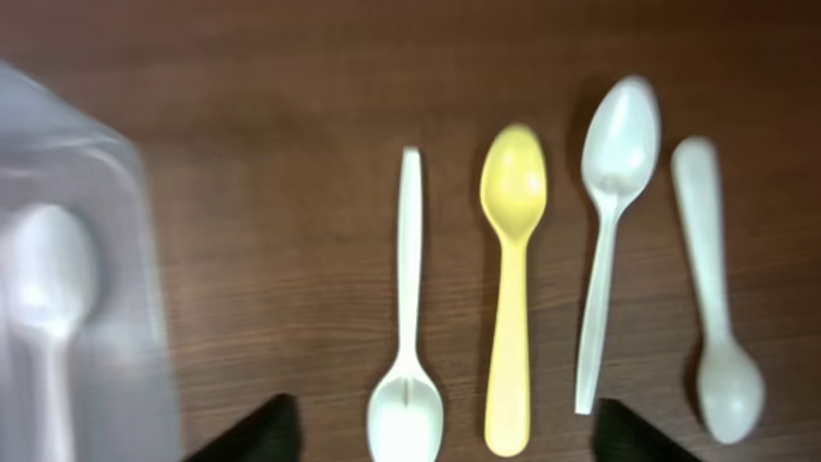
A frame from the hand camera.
Operator: After a vertical flip of this frame, where would the white utensil handle seen at (697, 184) appear: left or right?
Robot: right
Operator: If some code reports x(the pale utensil handle seen at (508, 416)) < x(the white spoon seen at (728, 378)) for this photo, which way across the image, left or right, does its x-axis run?
Robot: right
Operator: If the white spoon seen at (728, 378) and the pale utensil handle seen at (508, 416) were accidentally swapped, on which side of the white spoon seen at (728, 378) would the pale utensil handle seen at (508, 416) then be, right or left?
Robot: right
Operator: With y growing downward, would a filter keeping objects whose y is smaller than the y of the pale utensil handle seen at (508, 416) keep the yellow spoon seen at (513, 176)?
Robot: yes
Operator: To crop away whatever lies beyond the yellow spoon seen at (513, 176), on the side opposite the white utensil handle seen at (697, 184), which edge of the image would you trim, left or right?
Robot: left
Operator: Scanning the photo from top to bottom, do you reach the yellow spoon seen at (513, 176) after the pale utensil handle seen at (508, 416)?
Robot: no
